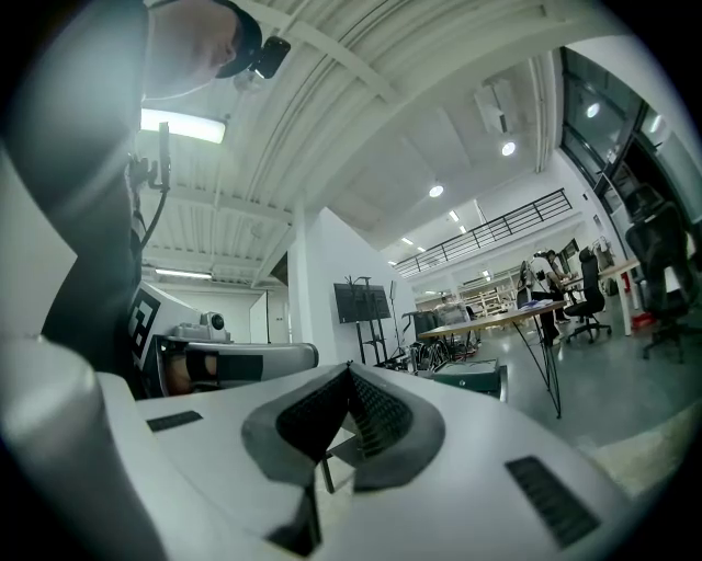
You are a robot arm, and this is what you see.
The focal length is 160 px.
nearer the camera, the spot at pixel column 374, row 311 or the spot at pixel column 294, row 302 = spot at pixel column 294, row 302
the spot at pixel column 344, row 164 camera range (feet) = 4.5
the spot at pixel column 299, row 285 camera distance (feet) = 5.5
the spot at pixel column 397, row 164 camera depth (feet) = 14.7
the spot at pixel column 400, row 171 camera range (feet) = 15.4
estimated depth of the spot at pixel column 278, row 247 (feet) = 8.3
